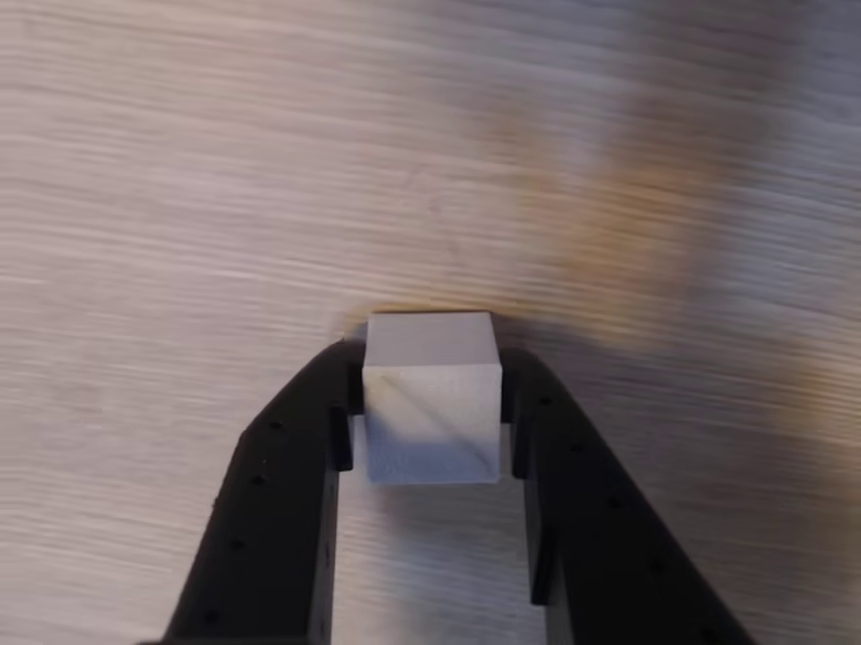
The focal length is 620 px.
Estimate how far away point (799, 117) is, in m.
0.111
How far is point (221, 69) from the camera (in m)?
0.113
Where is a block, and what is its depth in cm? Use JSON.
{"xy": [431, 390], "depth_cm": 11.4}
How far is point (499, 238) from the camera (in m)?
0.123
